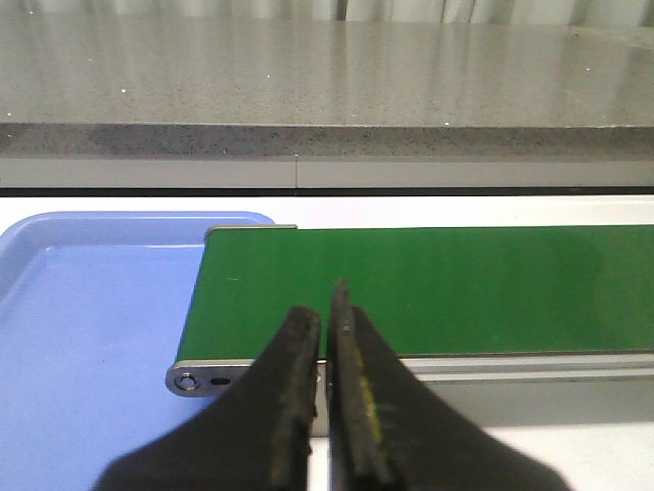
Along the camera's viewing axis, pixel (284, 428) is 0.068 metres out.
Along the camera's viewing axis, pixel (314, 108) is 0.627 metres out.
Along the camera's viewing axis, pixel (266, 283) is 0.377 metres out.
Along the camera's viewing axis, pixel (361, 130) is 0.582 metres out.
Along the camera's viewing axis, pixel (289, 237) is 0.428 metres out.
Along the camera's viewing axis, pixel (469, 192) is 0.640 metres out.
